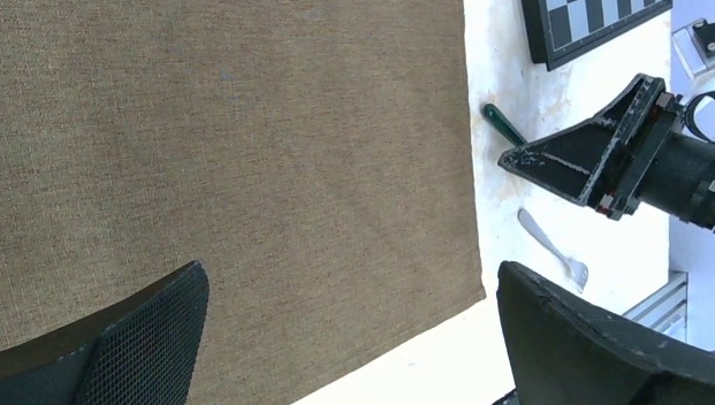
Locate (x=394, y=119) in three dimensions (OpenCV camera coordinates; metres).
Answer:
(0.027, -0.060, 0.362)

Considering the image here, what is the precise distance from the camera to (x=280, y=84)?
299 millimetres

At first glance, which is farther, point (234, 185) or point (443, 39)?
point (443, 39)

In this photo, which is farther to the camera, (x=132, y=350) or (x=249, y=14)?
(x=249, y=14)

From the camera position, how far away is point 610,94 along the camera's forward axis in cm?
58.1

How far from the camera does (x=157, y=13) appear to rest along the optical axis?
9.90 inches

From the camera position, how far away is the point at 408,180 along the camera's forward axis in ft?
1.222

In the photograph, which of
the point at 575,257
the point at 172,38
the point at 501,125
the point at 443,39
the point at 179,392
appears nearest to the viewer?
the point at 179,392

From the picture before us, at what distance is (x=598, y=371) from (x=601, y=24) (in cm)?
52.3

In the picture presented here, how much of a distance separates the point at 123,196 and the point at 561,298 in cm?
21.2

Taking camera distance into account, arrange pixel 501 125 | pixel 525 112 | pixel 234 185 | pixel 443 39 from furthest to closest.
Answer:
pixel 525 112, pixel 501 125, pixel 443 39, pixel 234 185

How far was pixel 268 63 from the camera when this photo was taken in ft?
0.964

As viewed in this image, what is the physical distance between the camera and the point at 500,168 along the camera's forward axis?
449 millimetres

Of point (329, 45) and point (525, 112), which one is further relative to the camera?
point (525, 112)

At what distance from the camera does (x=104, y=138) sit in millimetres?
239

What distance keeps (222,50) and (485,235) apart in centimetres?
27.5

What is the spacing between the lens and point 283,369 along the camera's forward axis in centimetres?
31.2

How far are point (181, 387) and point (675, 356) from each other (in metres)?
0.108

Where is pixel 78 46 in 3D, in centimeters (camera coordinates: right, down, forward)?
(-13.0, -7.3, 23.0)

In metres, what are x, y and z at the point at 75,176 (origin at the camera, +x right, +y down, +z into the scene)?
(-0.133, -0.012, 0.232)

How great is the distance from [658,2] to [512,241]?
38.1cm

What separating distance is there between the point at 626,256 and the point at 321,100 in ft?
1.663

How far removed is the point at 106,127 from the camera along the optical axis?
9.40 inches
